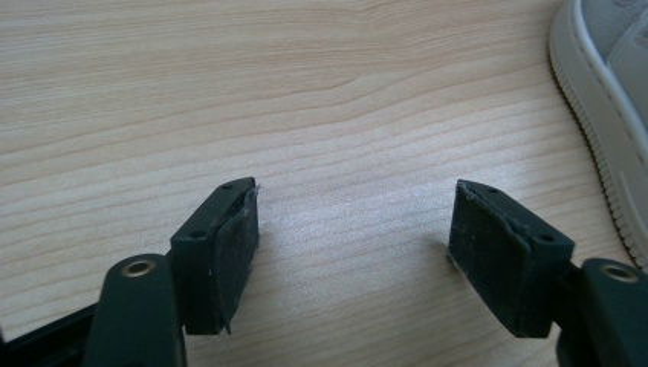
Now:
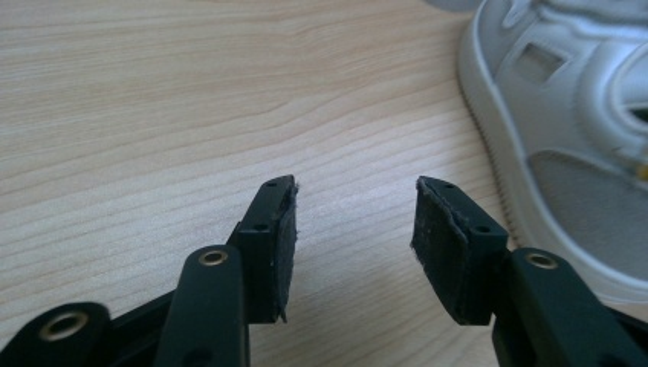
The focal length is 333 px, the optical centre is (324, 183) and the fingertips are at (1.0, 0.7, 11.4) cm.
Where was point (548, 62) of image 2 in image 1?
out of view
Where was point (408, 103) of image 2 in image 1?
[491, 86]
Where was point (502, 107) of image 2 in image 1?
[617, 91]
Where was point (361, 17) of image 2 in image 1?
out of view
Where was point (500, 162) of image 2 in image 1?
[606, 157]
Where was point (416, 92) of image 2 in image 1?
[500, 75]
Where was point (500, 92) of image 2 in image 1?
[614, 74]
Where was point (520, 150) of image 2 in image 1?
[644, 141]
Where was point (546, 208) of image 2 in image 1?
out of view
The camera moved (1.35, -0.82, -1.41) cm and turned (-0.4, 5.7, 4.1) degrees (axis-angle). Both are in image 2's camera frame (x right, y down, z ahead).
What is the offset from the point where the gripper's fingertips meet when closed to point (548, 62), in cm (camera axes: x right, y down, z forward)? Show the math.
Same point in image 1: out of view, so can't triangulate
Estimated depth ≈ 11.9 cm
Right of the camera = (x - centre x) · depth / focal length = (548 - 324) · 11.9 / 333 = 8.0 cm
Down from the camera = (y - centre y) · depth / focal length = (62 - 183) · 11.9 / 333 = -4.3 cm
Offset = (right, down, depth) - fingertips = (8.0, -4.3, 11.9) - (1.0, 0.7, 11.4) = (7.0, -5.0, 0.5) cm
Between the fingers? no
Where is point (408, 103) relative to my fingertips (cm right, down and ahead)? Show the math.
Same point in image 1: (491, 86)
Lens distortion: small
Corrected for the turn = (491, 86) rotated by (0.4, -5.7, -4.1) degrees = (445, 78)
Parallax in x = 445 - 408 = 37 px
Pixels from centre = 445 - 324 = 121 px
Depth = (focal length · move right - pixels from centre · move ahead) / parallax = (333 · 1.35 - 121 · (-1.41)) / 37 = (449.55 - (-170.61)) / 37 = 620.16 / 37 = 16.8 cm
Right of the camera = (x - centre x) · depth / focal length = (408 - 324) · 16.8 / 333 = 4.2 cm
Down from the camera = (y - centre y) · depth / focal length = (103 - 183) · 16.8 / 333 = -4.0 cm
Offset = (right, down, depth) - fingertips = (4.2, -4.0, 16.8) - (1.0, 0.7, 11.4) = (3.2, -4.7, 5.4) cm
Between the fingers? no
